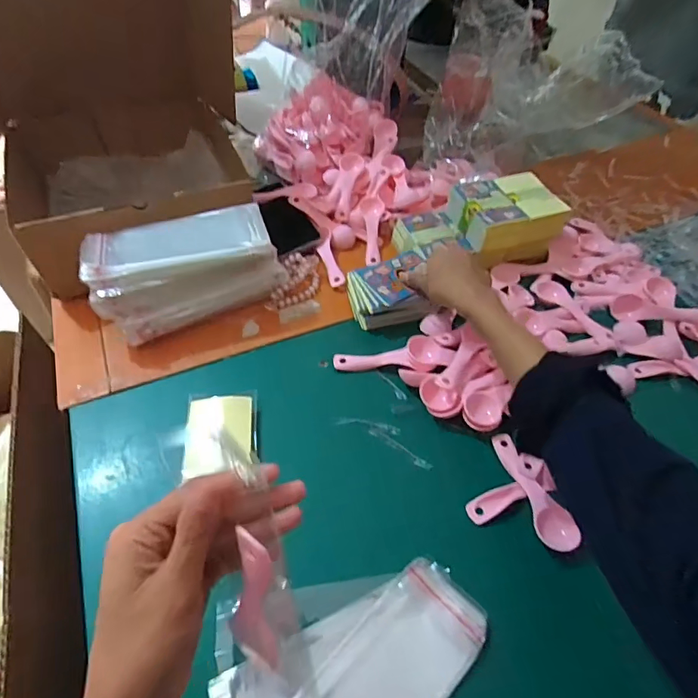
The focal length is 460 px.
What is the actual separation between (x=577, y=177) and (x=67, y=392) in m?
0.811

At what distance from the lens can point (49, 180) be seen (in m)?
0.660

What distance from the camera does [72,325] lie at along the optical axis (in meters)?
0.528

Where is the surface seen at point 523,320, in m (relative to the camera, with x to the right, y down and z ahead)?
(0.196, -0.032, 0.514)

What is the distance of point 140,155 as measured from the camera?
70.0cm

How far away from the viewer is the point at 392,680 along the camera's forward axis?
0.321m

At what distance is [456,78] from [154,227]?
0.472 meters

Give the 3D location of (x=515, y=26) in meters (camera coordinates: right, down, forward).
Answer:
(0.230, -0.447, 0.632)

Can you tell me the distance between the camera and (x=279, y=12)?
3.084 ft

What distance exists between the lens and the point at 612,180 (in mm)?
753

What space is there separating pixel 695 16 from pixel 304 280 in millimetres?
1482

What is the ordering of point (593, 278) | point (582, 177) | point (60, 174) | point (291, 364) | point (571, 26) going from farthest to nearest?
point (571, 26) → point (582, 177) → point (60, 174) → point (593, 278) → point (291, 364)

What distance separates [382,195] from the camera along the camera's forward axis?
671mm

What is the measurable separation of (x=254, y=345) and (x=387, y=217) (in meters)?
0.272

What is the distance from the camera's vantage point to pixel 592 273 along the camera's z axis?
1.954ft

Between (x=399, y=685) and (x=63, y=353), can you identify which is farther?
(x=63, y=353)

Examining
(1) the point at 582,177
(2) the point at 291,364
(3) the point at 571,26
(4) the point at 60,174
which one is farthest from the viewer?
(3) the point at 571,26

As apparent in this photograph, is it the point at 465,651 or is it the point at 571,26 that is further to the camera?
the point at 571,26

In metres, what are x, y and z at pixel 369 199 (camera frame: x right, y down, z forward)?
(0.030, -0.216, 0.662)

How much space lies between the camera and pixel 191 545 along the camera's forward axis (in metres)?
0.207

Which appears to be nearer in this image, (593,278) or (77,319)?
(77,319)

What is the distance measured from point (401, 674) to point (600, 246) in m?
0.571

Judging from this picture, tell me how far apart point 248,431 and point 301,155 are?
44.4 cm
